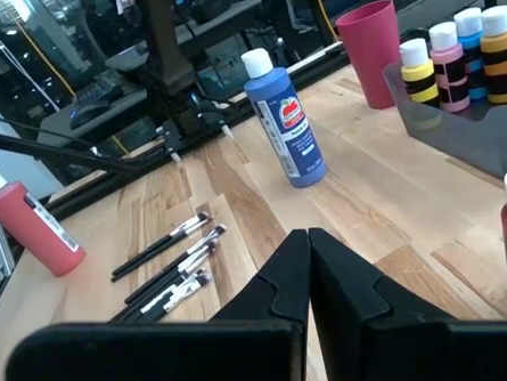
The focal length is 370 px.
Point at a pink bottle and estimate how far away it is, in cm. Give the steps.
Location: (10, 202)
Edges: (11, 235), (42, 206)
Size in the image = sqrt((42 - 11)^2 + (235 - 206)^2) = 42 px
Physical size: about 5.2 cm
Distance from the camera = focal length * physical size / size in the image = 370 * 5.2 / 42 = 45.8 cm
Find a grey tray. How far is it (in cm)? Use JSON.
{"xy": [499, 137], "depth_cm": 30.5}
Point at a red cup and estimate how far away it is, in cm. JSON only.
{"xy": [367, 24], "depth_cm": 46.0}
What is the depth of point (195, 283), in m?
0.381
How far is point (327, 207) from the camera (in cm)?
40.2
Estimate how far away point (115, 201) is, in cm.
65.9
